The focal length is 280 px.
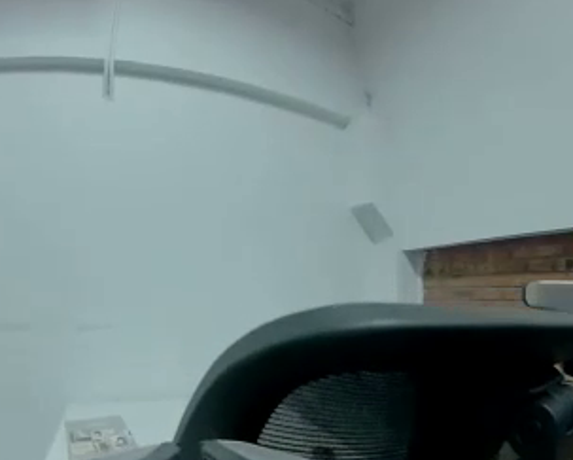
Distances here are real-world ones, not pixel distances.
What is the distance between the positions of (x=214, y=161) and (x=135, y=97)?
1.420 feet

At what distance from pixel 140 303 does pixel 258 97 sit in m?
1.109

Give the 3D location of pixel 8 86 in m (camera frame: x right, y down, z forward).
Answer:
(-1.026, -0.682, 0.789)

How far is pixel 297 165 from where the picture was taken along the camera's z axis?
1.448 meters

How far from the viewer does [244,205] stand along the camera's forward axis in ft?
4.078

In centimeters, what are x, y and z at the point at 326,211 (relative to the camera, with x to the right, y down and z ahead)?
(19.4, -9.3, 149.2)

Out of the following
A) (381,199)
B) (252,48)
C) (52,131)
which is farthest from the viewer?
(381,199)

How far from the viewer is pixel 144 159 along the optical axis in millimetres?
1041

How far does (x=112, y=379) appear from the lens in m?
0.795

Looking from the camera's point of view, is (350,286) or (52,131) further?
(350,286)

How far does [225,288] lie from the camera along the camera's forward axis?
3.679 feet

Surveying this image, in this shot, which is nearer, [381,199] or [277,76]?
[277,76]

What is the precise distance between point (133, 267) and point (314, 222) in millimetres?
865

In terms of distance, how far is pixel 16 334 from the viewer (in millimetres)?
637

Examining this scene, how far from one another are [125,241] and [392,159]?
4.765 feet

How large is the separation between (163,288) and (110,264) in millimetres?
221

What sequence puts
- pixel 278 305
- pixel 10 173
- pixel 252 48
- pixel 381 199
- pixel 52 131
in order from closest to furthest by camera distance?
pixel 10 173 < pixel 52 131 < pixel 278 305 < pixel 252 48 < pixel 381 199

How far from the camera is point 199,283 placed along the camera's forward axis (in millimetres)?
1064

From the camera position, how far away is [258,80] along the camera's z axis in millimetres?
1405

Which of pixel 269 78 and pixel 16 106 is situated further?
pixel 269 78

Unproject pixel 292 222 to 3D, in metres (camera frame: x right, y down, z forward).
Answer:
(0.026, -0.035, 1.363)

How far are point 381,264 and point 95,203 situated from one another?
1.410 metres

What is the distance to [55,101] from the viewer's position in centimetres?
89.0
